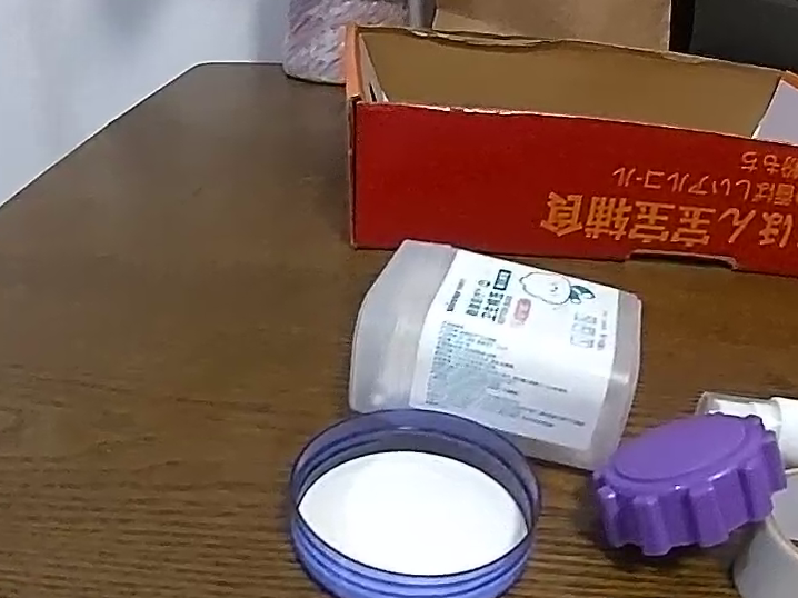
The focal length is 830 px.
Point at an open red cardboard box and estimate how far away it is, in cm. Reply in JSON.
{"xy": [635, 191], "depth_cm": 35.0}
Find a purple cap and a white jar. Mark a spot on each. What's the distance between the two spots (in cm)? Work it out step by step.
Purple cap: at (690, 482), depth ≈ 19.2 cm
White jar: at (496, 355), depth ≈ 22.9 cm
Offset across the image ≈ 5.4 cm
Depth offset = 22.9 - 19.2 = 3.7 cm
Distance = sqrt(offset across the image^2 + depth offset^2) = sqrt(5.4^2 + 3.7^2) = 6.5 cm
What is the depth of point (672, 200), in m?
0.351
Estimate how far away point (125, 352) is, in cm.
30.4
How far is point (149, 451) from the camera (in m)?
0.255
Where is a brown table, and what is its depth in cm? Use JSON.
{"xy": [57, 380], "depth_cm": 28.8}
